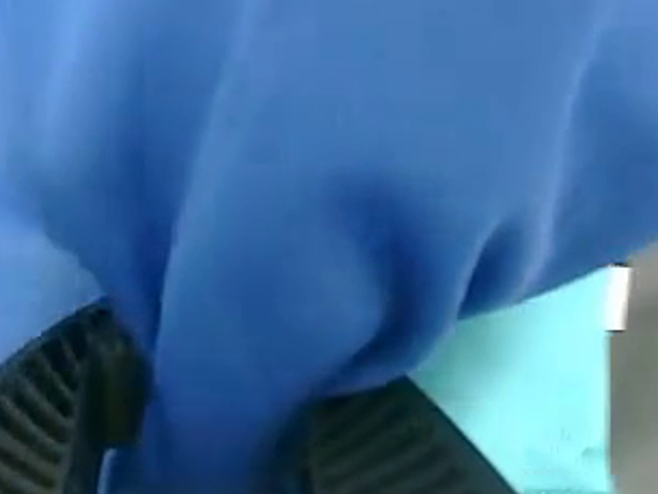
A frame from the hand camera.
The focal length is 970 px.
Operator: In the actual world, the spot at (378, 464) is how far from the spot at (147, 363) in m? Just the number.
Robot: 0.038
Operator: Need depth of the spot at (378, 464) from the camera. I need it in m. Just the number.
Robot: 0.102
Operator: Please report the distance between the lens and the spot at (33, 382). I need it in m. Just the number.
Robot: 0.110
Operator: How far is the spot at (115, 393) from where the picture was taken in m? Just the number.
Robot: 0.121
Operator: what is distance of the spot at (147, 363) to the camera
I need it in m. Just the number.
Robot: 0.126
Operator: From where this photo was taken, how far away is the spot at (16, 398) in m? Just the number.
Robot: 0.107
